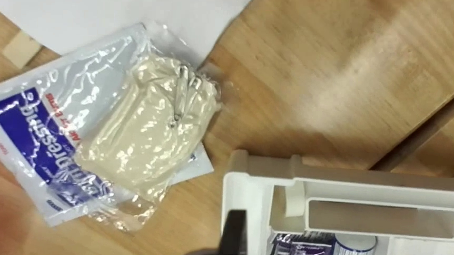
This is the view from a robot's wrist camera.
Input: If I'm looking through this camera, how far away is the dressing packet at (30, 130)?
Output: Approximately 255 millimetres.
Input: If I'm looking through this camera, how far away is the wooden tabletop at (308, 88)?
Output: Approximately 258 millimetres.
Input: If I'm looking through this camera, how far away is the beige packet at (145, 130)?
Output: Approximately 247 millimetres.
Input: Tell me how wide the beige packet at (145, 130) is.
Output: Approximately 55 millimetres.
